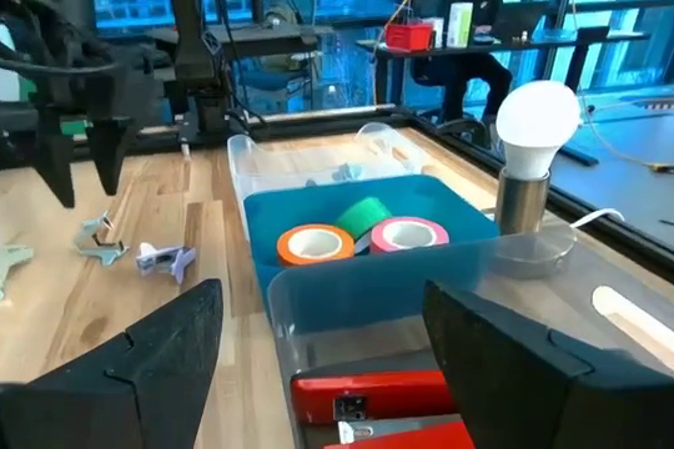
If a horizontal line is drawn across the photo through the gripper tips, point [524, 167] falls above it.
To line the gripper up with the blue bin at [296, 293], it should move 0.8 centimetres to the left and 7.5 centimetres down.
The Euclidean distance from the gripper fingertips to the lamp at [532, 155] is 29.3 centimetres.
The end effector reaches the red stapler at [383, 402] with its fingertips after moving 3.8 centimetres to the right, 10.6 centimetres down and 6.9 centimetres forward.
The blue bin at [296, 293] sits 25.4 centimetres from the camera.
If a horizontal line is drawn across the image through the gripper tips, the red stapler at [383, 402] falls below it.
